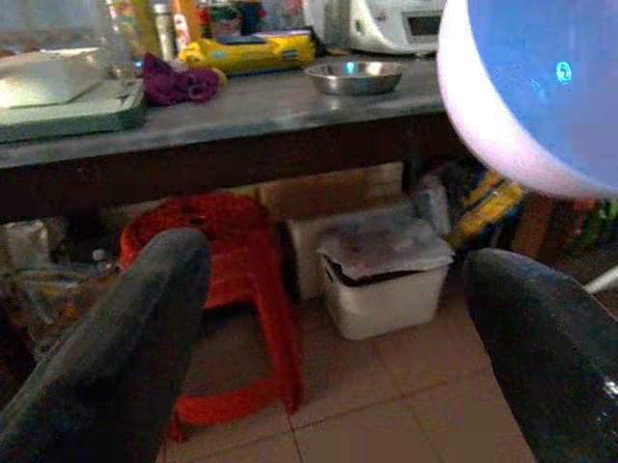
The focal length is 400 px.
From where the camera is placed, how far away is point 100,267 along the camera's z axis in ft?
2.780

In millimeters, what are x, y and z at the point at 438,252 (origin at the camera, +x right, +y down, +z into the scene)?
(328, 58, 1010)

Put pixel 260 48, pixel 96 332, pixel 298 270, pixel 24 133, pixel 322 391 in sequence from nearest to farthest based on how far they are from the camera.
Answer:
pixel 96 332 → pixel 24 133 → pixel 260 48 → pixel 322 391 → pixel 298 270

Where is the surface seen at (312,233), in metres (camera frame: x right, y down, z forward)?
(0.001, 0.011, 1.052)

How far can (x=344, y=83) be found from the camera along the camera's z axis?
1.789 feet

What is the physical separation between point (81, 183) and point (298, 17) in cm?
78.2

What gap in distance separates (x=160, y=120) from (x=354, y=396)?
0.751m

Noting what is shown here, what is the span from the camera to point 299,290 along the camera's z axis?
1.153 metres

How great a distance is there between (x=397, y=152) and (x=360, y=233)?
507 millimetres

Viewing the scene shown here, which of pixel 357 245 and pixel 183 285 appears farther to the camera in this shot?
pixel 357 245

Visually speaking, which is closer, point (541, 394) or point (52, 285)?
point (541, 394)

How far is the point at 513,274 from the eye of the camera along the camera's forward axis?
0.082m

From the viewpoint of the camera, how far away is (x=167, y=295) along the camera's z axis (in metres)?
0.072

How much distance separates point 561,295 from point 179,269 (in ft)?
0.242

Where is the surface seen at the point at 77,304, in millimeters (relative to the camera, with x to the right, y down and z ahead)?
(-508, 162, 842)

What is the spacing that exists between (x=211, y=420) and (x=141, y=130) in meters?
0.633

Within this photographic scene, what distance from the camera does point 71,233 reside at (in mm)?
891

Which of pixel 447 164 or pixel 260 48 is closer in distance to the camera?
pixel 260 48

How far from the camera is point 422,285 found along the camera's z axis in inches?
41.69

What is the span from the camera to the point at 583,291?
74 mm

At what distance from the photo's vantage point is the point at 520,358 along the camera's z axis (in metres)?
0.076

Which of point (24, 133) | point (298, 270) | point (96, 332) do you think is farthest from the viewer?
point (298, 270)

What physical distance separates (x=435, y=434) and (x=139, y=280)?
3.112 ft
